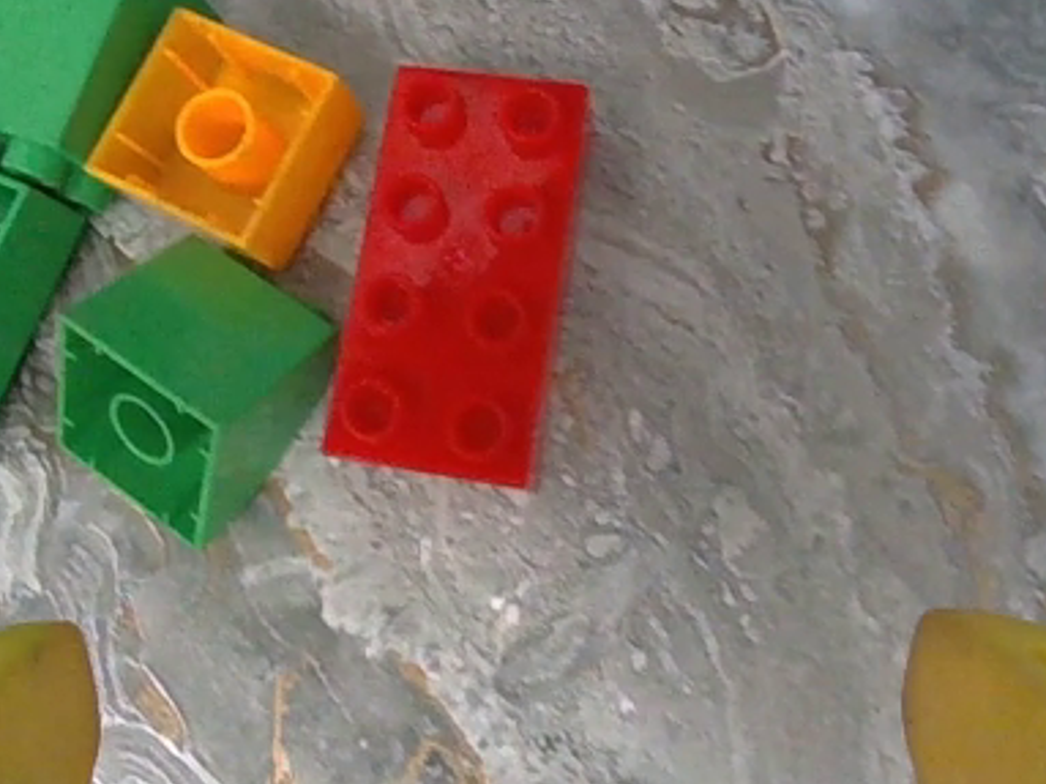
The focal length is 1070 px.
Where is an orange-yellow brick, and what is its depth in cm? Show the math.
Location: (228, 135)
Edge pixels: (131, 82), (330, 185)
Size in the image = √((330 − 131)² + (185 − 82)²) = 224 px
Physical size ≈ 3.6 cm
Distance from the camera = focal length × physical size / size in the image = 1070 × 3.6 / 224 = 17.2 cm
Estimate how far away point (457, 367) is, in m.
0.160
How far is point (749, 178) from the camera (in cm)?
18.1
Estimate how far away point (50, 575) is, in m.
0.182
